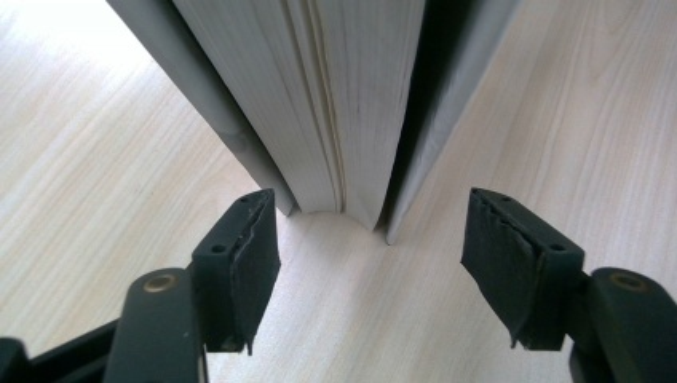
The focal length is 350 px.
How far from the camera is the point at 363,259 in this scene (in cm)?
19.2

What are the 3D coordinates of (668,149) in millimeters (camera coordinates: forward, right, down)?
(200, 193, -24)

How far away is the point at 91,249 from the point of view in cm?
20.4

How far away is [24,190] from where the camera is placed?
22.0cm

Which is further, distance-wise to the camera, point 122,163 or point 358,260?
point 122,163

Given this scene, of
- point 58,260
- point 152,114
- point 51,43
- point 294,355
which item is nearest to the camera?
point 294,355

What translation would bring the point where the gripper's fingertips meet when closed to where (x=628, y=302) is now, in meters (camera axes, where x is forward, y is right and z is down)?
(-0.058, 0.036, 0.011)

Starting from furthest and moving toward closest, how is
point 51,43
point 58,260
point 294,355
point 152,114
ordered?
1. point 51,43
2. point 152,114
3. point 58,260
4. point 294,355

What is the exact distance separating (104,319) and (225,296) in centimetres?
16.5

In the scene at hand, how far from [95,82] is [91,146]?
0.052 meters

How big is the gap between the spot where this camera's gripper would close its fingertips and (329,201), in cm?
6.9

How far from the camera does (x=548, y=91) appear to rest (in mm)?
217

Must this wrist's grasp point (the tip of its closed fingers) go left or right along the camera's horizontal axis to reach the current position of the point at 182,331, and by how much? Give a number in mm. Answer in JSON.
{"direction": "left", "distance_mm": 35}

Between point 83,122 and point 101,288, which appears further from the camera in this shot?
point 83,122

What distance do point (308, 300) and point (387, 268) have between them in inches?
1.81

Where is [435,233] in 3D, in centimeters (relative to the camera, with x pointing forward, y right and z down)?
(19.4, 5.5, 2.4)

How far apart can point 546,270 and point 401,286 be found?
0.129 meters

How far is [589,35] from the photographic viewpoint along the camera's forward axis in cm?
22.8

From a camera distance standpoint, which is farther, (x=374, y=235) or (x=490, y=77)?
(x=490, y=77)

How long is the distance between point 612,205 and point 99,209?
30.2cm

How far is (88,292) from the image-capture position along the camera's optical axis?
0.196m

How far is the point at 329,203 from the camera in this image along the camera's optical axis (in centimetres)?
18.2

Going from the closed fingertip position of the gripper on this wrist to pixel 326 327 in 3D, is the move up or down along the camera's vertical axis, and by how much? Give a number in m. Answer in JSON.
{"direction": "down", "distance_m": 0.065}

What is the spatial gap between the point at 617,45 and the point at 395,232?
0.644 ft

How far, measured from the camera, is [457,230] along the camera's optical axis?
19.4 centimetres

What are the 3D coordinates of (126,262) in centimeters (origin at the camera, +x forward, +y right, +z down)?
(20.0, -12.2, 4.2)

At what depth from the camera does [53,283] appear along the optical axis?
19.9 centimetres
